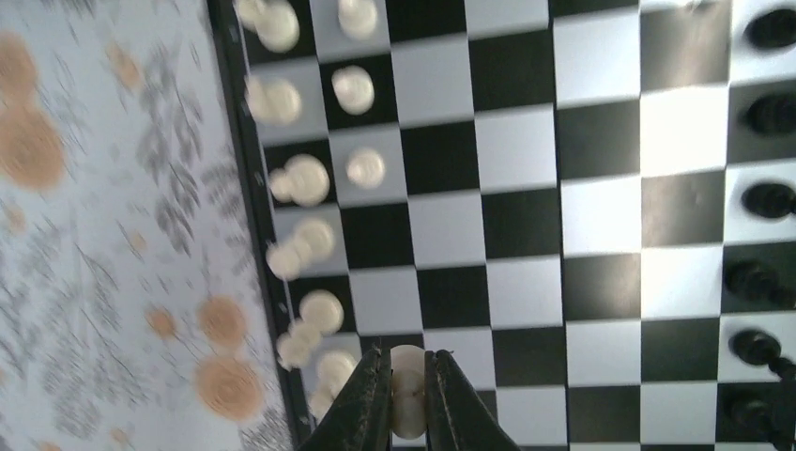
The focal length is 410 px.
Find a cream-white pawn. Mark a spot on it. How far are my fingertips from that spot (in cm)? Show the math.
Where the fingertips would meet: pixel (407, 371), depth ≈ 9.5 cm
Cream-white pawn: pixel (352, 84), depth ≈ 16.8 cm
Ahead = object depth − fingertip depth = 16.8 − 9.5 = 7.3 cm
Right of the fingertips ≈ -2.1 cm
Down from the fingertips ≈ -9.2 cm
Distance = √(ahead² + right² + down²) = √(7.3² + (-2.1)² + (-9.2)²) = 11.9 cm
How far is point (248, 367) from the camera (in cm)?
23.1
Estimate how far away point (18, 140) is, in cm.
22.1
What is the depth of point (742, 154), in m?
0.158
